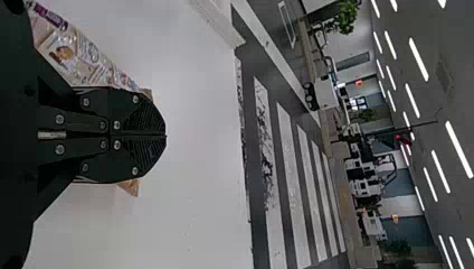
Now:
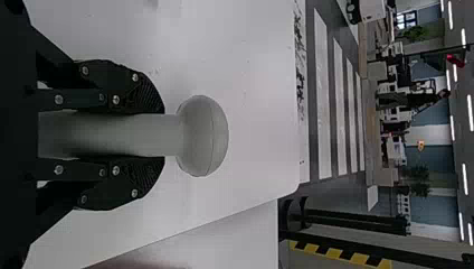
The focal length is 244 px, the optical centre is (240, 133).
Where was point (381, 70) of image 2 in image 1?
[344, 149]
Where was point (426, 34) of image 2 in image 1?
[376, 115]
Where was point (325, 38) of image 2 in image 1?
[289, 125]
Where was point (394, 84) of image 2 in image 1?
[358, 160]
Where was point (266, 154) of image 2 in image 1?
out of view
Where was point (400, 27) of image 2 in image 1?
[354, 109]
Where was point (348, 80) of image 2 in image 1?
[315, 161]
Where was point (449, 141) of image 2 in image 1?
[421, 212]
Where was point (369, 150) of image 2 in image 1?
[346, 229]
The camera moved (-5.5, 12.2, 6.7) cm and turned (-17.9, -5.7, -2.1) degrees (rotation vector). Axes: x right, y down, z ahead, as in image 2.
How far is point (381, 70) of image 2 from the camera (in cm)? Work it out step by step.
Match in image 1: (344, 149)
Lens distortion: small
Corrected for the turn = (344, 149) rotated by (17.9, 5.7, 2.1) degrees = (378, 75)
Disparity in y = 75 - 70 = 5 px, too small to triangulate
Depth: about 599.5 cm
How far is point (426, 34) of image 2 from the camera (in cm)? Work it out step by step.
Match in image 1: (376, 115)
Lens distortion: small
Corrected for the turn = (376, 115) rotated by (17.9, 5.7, 2.1) degrees = (424, 36)
Disparity in x = 424 - 426 = -2 px, too small to triangulate
Depth: about 1193.2 cm
